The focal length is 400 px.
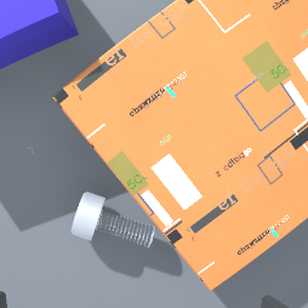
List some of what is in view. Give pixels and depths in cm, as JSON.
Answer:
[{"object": "box", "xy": [245, 103], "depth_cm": 16.7}, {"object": "bolt", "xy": [96, 220], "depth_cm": 18.4}]

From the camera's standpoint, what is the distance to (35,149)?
0.660 feet

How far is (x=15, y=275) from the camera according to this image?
8.23 inches

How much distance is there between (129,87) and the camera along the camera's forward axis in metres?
0.165

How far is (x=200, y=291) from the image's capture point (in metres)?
0.213

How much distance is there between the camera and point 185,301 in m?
0.214

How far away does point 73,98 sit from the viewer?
16.4 cm

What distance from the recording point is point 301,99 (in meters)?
0.167

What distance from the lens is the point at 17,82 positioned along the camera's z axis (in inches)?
7.74
